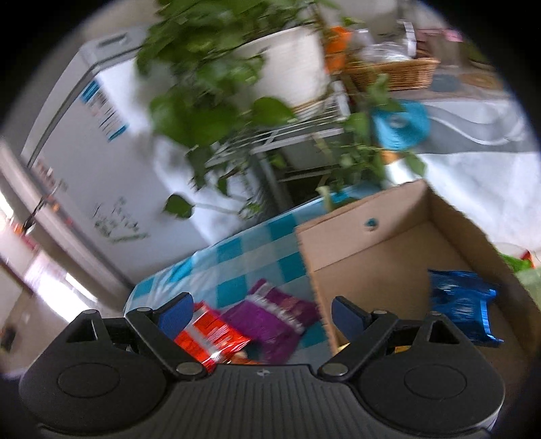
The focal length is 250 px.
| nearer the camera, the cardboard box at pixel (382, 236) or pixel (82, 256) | The cardboard box at pixel (382, 236) |
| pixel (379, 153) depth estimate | 36.7 cm |
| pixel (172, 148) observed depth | 42.2 cm |
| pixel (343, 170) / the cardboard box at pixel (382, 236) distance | 11.5 cm |
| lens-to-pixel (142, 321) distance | 7.7 cm |
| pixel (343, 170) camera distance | 35.5 cm |
